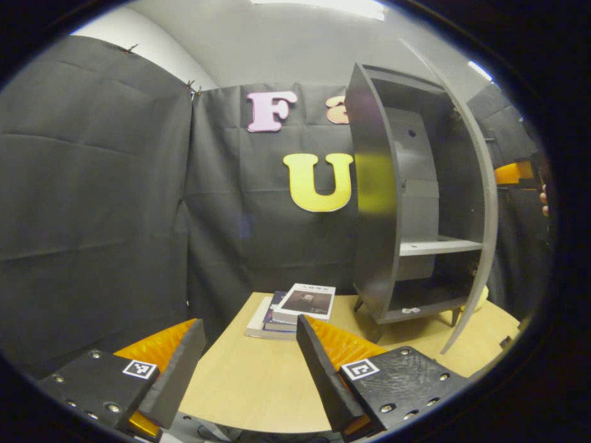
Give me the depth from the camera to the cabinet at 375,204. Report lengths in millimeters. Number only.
609
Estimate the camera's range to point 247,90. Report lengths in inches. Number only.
40.5
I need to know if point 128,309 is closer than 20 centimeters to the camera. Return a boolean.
false
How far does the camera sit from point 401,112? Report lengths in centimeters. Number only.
73.8
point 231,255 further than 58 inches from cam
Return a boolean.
false
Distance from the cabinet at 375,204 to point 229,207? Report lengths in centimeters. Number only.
70.5
